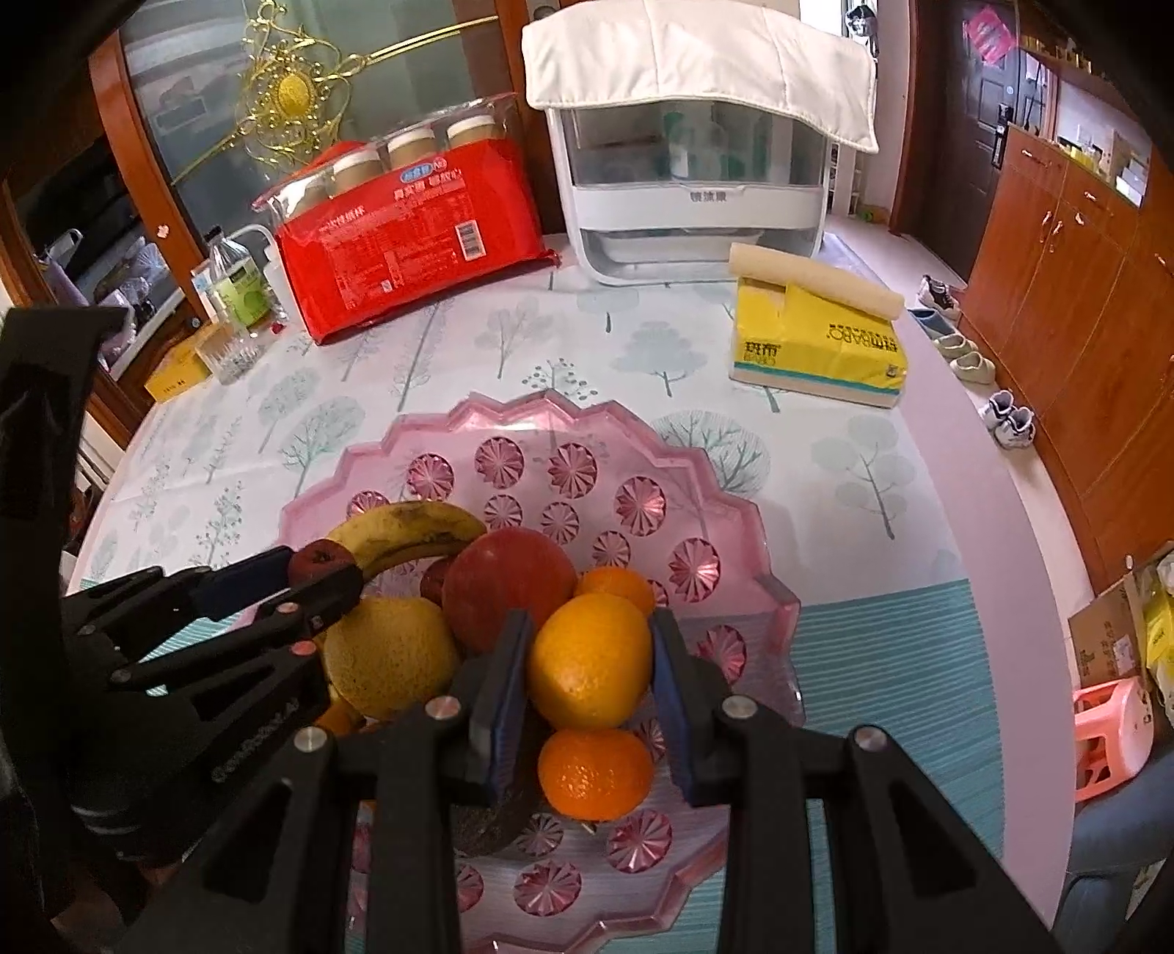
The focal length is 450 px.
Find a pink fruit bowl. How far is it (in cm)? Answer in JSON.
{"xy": [593, 478], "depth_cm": 23.5}
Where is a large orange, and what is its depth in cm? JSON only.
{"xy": [593, 773], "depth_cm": 14.1}
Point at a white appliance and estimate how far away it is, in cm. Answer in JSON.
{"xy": [687, 147], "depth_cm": 28.5}
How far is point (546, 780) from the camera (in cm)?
14.7
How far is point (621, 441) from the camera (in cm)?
22.3
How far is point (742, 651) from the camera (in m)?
0.167
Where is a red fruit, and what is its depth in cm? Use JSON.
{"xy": [511, 568], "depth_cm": 18.5}
